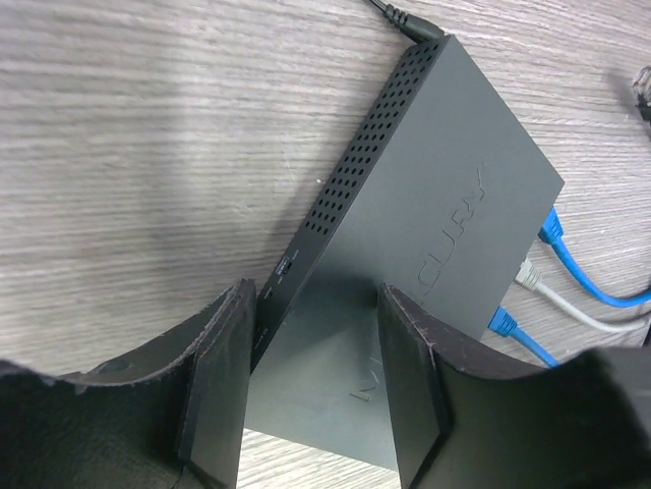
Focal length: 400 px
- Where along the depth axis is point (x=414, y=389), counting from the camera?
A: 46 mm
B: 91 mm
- B
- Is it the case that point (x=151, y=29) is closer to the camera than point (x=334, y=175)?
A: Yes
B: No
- A
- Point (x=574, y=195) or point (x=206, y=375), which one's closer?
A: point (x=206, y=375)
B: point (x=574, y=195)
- A
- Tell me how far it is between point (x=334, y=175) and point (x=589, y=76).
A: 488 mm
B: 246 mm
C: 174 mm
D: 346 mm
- C
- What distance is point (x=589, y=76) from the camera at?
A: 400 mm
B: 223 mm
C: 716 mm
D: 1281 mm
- B
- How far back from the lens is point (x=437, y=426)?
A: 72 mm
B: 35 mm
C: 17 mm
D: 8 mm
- A
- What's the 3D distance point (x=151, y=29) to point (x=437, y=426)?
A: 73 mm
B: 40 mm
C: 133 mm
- C
